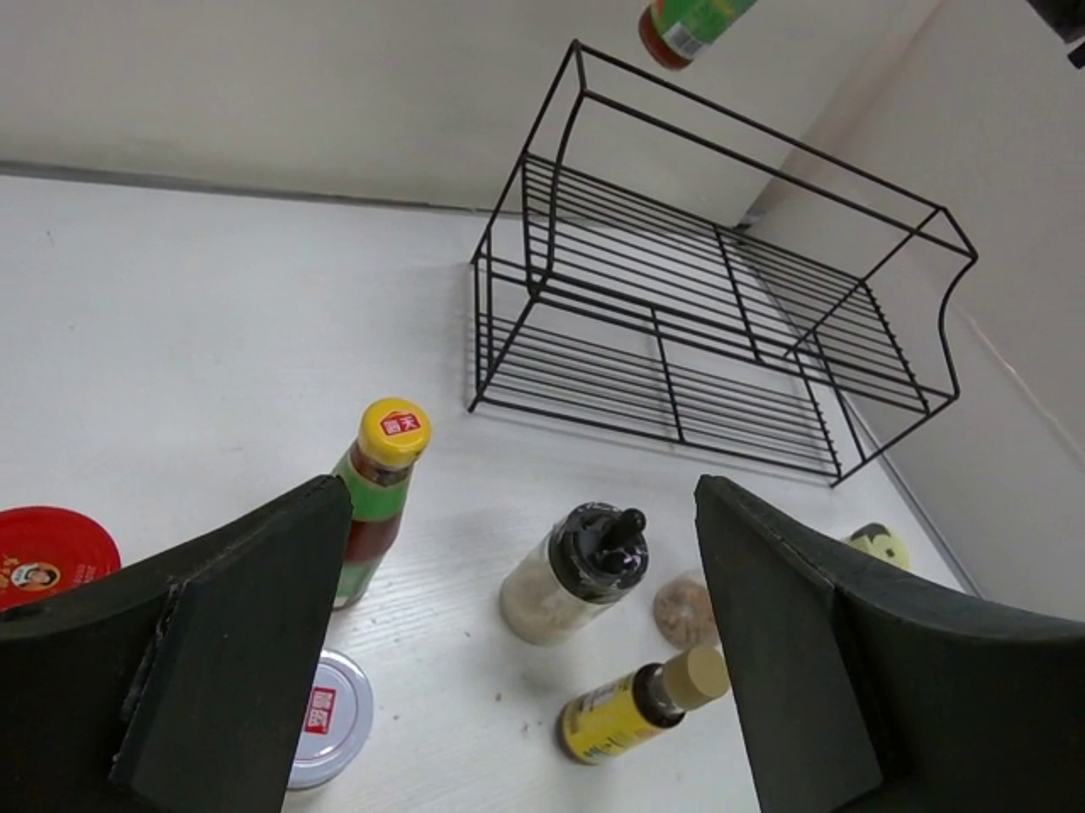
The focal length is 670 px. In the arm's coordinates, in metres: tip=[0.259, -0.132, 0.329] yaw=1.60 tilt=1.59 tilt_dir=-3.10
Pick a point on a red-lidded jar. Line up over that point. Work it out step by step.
Red-lidded jar: pixel (43, 549)
Where the gripper would land: (341, 736)
Error right in the image ≈ -0.137 m
Error up in the image ≈ 0.046 m
Image right, in the arm's axes = (cos(yaw), sin(yaw)) = (cos(1.60), sin(1.60)) = (-0.029, 1.000)
Image up, in the arm's axes = (-sin(yaw), cos(yaw)) = (-1.000, -0.029)
Move = error right * image right + error up * image up = -0.137 * (-0.029, 1.000) + 0.046 * (-1.000, -0.029) = (-0.042, -0.138) m
Target = tip + move = (0.259, -0.132) + (-0.042, -0.138) = (0.217, -0.270) m
Length of the move = sqrt((-0.042)^2 + (-0.138)^2) = 0.144 m
Lined up already (within 0.02 m)? 0.144 >= 0.02, so no
